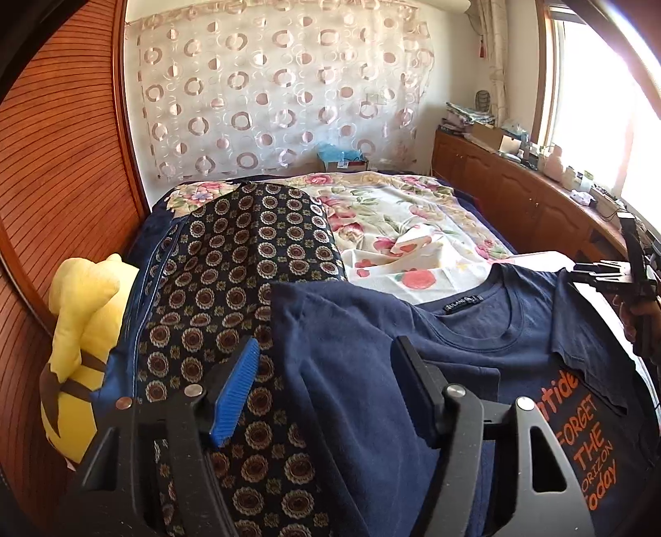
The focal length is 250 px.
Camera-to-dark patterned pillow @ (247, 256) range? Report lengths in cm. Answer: 19.3 cm
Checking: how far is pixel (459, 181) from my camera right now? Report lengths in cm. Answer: 166.7 cm
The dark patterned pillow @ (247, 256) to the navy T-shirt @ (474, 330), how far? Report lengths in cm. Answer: 23.6 cm
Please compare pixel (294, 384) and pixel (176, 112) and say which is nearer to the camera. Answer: pixel (294, 384)
